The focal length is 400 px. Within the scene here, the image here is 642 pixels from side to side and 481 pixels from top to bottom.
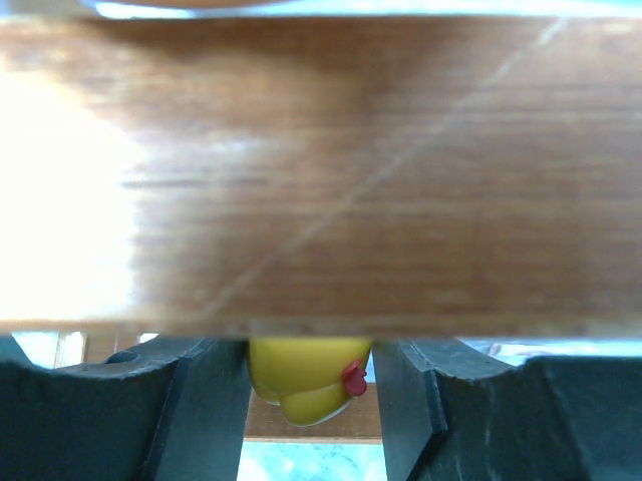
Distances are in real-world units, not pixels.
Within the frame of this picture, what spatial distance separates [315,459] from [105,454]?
28.3 centimetres

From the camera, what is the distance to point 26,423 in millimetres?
31

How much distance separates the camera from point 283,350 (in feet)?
0.335

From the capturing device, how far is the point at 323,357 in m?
0.104

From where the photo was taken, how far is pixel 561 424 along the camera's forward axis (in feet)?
0.099

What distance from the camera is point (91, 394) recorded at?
0.037m

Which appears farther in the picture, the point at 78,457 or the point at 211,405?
the point at 211,405

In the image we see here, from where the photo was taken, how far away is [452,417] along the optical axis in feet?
0.109

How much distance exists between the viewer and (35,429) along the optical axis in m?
0.031

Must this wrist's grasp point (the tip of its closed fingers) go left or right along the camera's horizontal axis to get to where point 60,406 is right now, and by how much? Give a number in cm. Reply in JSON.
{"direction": "left", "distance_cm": 1.7}

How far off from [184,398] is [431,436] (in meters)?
0.030

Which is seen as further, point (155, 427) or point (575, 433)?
point (155, 427)

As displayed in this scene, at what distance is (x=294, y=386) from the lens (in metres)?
0.103

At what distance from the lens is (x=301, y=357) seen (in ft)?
0.337

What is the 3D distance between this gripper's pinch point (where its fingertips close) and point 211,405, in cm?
9.0

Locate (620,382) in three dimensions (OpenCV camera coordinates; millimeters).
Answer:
(24, 12, 32)

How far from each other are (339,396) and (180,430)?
5.5 centimetres

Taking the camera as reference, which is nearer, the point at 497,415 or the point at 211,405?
the point at 497,415

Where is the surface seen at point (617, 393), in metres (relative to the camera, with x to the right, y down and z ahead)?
(0.023, 0.013, 0.032)

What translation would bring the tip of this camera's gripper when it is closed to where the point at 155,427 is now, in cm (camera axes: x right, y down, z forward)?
(-1.7, 0.6, -9.9)

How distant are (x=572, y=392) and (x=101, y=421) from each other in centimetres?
4.3

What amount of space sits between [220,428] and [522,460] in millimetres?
50

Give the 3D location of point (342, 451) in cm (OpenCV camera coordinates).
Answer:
(1.0, 15.5, 28.5)

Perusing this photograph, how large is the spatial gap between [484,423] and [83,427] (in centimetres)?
3.5
